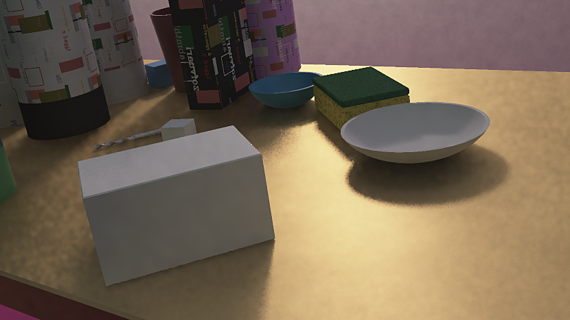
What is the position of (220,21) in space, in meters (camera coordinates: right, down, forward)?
(-0.068, -0.145, 0.712)

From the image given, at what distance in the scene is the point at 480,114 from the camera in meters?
0.537

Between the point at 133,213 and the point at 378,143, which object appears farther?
the point at 378,143

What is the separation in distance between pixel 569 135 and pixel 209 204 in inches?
11.59

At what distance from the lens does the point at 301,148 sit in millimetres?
580

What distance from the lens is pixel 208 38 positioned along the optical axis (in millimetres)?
693

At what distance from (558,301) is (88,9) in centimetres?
60.7

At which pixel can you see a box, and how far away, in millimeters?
(175, 203), 403 millimeters

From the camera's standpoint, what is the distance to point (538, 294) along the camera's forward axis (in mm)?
339

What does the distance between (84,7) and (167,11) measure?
0.102m

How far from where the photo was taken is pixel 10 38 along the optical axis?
0.669 meters

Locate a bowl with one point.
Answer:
[284, 85]

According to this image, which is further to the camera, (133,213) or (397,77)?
(397,77)

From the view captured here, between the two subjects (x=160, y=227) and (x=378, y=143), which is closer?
(x=160, y=227)

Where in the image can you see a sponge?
(356, 93)

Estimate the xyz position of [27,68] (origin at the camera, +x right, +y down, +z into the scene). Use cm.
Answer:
(-25.6, -9.1, 67.6)

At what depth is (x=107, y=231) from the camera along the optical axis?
1.295ft

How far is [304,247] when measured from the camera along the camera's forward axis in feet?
1.371

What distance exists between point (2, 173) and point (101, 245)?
0.686ft

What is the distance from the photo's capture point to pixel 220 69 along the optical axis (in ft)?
2.346
